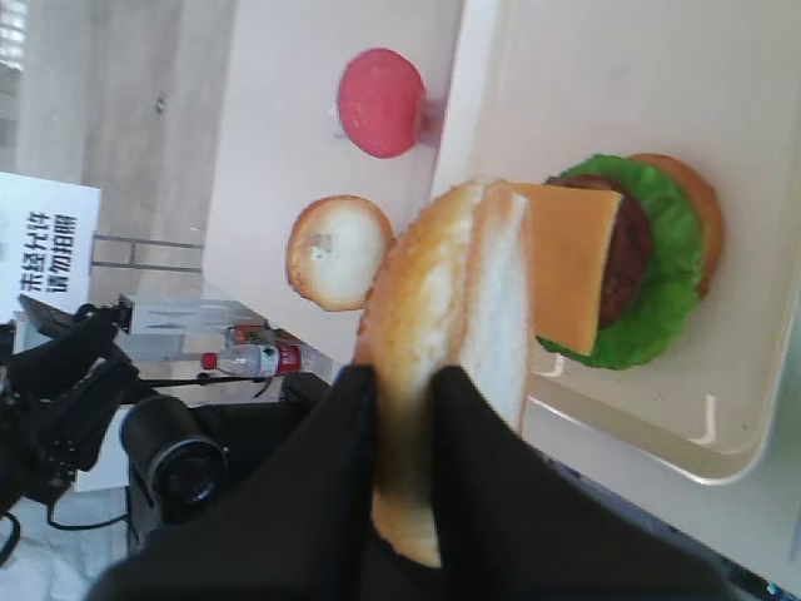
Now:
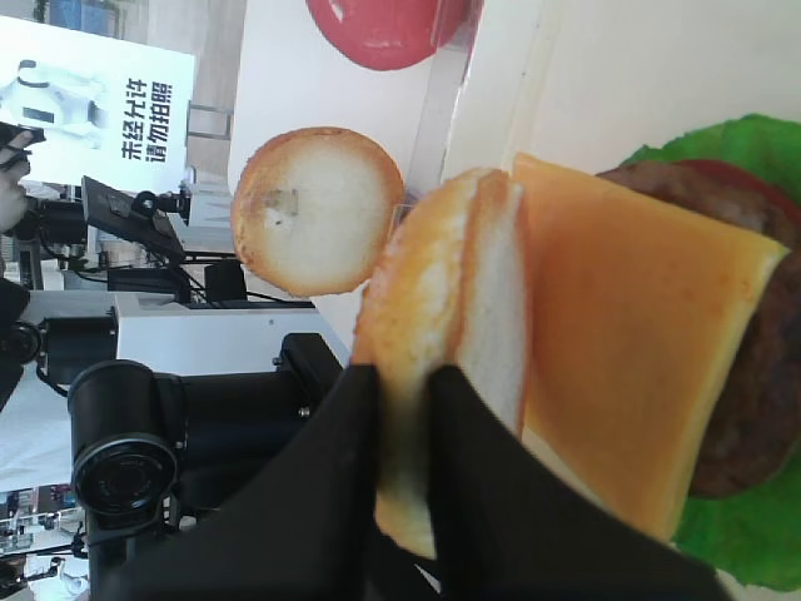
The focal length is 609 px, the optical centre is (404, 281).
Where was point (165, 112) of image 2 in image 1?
[69, 243]
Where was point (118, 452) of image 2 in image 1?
[184, 452]
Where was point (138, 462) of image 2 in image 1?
[199, 461]
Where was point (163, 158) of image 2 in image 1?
[65, 288]
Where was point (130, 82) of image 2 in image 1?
[32, 215]
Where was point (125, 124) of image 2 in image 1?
[26, 256]
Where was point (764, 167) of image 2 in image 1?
[605, 175]
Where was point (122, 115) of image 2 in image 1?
[22, 248]
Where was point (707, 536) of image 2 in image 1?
[609, 350]
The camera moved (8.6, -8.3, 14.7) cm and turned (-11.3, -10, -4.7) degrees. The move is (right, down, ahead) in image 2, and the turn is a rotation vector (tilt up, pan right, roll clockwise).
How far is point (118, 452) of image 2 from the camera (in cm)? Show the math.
Same point in image 1: (184, 452)
Lens distortion: small
Corrected for the turn = (184, 452) rotated by (11.3, 10, 4.7) degrees = (296, 310)
Parallax in x = 296 - 118 = 178 px
Pixels from centre = 296 - 404 = -108 px
Depth = (focal length * move right - pixels from centre * move ahead) / parallax = (609 * 8.6 - (-108) * 14.7) / 178 = (5237.4 - (-1587.6)) / 178 = 6825 / 178 = 38.3 cm
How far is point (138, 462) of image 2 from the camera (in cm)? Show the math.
Same point in image 1: (199, 461)
Lens distortion: small
Corrected for the turn = (199, 461) rotated by (11.3, 10, 4.7) degrees = (309, 319)
Parallax in x = 309 - 138 = 171 px
Pixels from centre = 309 - 404 = -95 px
Depth = (focal length * move right - pixels from centre * move ahead) / parallax = (609 * 8.6 - (-95) * 14.7) / 171 = (5237.4 - (-1396.5)) / 171 = 6633.9 / 171 = 38.8 cm
